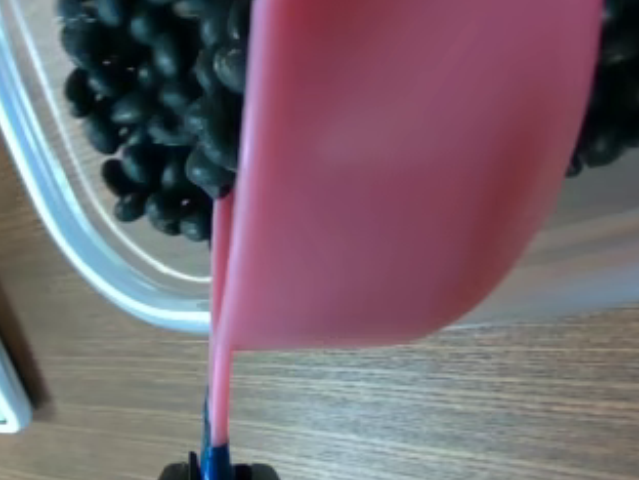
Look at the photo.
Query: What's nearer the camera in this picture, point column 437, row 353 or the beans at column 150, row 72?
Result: the beans at column 150, row 72
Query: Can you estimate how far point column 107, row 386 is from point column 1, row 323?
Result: 2.9 inches
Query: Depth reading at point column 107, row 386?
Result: 11.1 inches
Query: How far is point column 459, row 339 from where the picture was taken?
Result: 7.5 inches
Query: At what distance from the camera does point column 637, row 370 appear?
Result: 6.6 inches
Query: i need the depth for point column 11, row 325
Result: 12.1 inches
